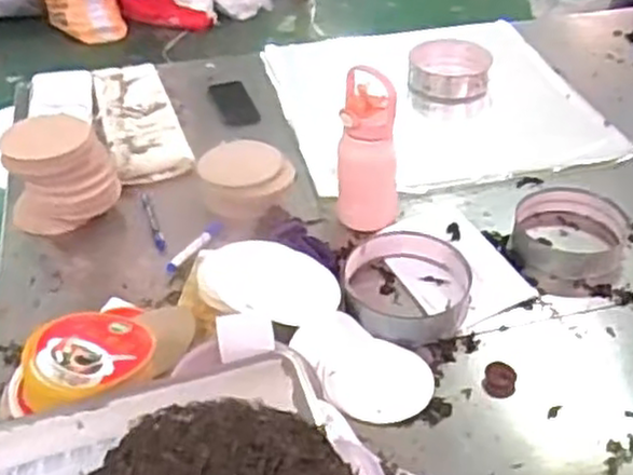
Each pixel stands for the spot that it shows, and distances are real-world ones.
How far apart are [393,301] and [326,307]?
105 mm

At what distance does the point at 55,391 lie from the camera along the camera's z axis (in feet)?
2.83

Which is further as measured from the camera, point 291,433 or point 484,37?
point 484,37

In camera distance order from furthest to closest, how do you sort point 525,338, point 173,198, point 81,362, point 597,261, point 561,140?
point 561,140 → point 173,198 → point 597,261 → point 525,338 → point 81,362

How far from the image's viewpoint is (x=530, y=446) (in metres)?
0.96

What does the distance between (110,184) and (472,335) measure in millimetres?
622

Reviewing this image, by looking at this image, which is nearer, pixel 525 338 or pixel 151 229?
pixel 525 338

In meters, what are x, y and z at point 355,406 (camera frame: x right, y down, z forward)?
(0.049, 0.213, 0.992)

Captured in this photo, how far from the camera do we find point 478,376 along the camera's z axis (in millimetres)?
1043

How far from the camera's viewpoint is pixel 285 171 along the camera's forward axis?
1.30 meters

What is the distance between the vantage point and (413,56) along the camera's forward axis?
1.70 meters

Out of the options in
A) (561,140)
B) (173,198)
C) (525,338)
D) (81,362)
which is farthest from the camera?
(561,140)

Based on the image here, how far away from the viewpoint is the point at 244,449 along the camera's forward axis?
594mm

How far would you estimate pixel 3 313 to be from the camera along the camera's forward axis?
1144 mm

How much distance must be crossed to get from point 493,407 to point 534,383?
0.07 metres

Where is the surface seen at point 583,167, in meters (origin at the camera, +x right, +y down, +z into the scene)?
(0.502, -0.130, 1.460)

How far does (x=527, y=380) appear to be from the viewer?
3.415 feet

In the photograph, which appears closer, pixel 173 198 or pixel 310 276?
pixel 310 276

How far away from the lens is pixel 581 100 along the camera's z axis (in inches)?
63.14

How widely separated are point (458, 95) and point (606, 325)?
0.67m

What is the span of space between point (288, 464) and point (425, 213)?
2.569 ft

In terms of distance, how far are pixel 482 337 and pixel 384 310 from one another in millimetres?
143

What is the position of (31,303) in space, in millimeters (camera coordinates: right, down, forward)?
(-408, 95, 1143)
